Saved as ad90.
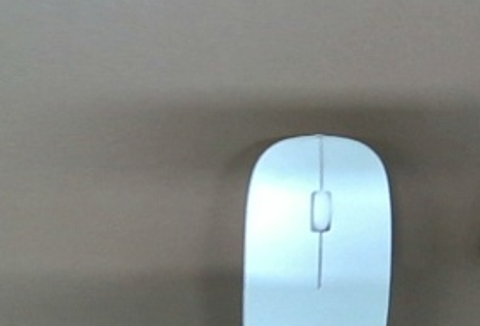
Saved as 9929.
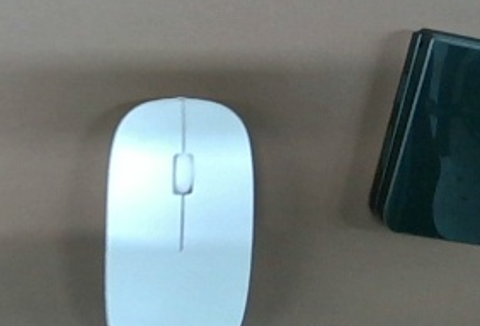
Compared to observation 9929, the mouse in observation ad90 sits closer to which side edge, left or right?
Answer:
Right
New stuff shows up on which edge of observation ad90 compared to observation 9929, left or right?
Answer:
Left
